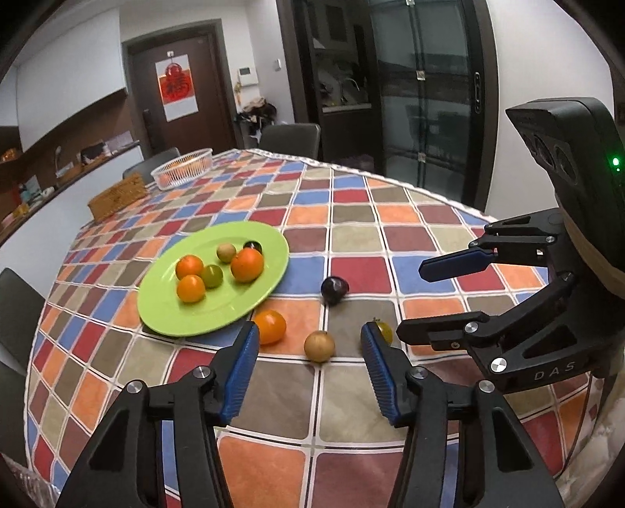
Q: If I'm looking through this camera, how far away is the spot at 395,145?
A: 1.303 meters.
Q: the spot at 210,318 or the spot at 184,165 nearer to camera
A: The spot at 210,318.
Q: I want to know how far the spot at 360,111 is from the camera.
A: 2.094 meters.
